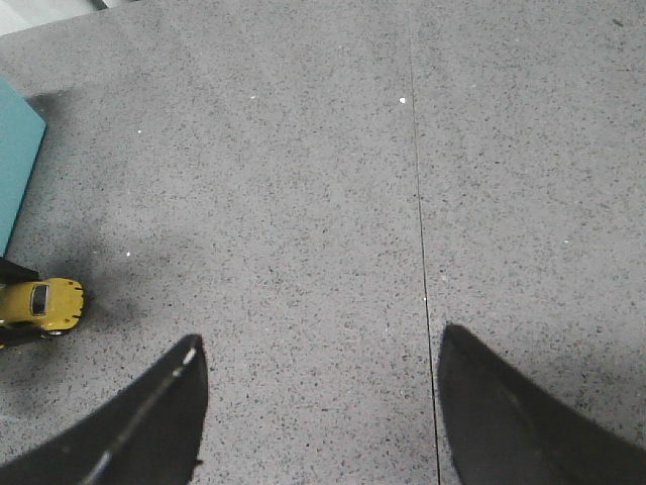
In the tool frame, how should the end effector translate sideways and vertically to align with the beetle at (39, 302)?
left 228 millimetres, down 122 millimetres
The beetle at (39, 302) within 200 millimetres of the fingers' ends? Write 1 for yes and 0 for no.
0
